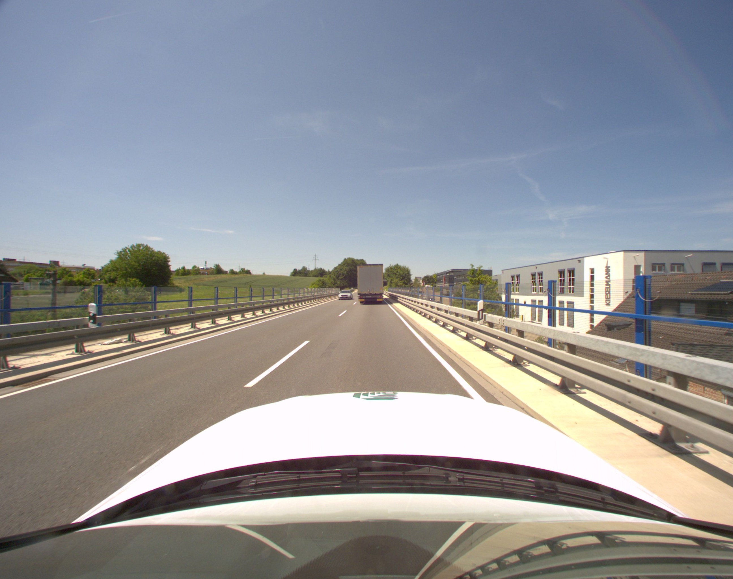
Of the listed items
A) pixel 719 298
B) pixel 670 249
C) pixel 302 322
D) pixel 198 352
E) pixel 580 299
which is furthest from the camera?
pixel 580 299

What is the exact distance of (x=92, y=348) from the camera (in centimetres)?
706

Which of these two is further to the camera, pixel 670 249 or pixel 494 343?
pixel 670 249

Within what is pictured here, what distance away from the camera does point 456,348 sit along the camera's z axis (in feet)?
21.8

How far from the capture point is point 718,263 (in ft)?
148

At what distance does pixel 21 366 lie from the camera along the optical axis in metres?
5.45

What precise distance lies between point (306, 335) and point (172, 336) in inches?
170

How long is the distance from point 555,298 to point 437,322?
231 inches

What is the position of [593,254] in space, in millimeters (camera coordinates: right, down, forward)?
(42357, -6339, 52446)

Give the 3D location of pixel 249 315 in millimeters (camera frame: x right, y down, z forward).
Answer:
(-7201, 1577, 16179)

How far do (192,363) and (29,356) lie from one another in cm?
373

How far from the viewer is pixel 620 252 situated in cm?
4650

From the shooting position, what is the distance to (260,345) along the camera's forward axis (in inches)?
311

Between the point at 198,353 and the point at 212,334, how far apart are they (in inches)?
130

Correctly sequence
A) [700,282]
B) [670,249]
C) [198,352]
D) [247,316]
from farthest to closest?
[670,249] → [700,282] → [247,316] → [198,352]

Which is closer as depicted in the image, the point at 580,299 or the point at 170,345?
the point at 170,345

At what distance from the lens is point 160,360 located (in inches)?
251

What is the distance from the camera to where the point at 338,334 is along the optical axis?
9.52 meters

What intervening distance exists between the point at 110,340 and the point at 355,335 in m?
7.23

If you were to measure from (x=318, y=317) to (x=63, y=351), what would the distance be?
9.75 m

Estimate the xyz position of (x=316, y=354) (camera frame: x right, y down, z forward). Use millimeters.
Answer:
(-1335, 1617, 6701)

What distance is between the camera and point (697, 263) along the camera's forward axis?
148ft

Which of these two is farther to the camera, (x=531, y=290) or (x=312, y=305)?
(x=531, y=290)
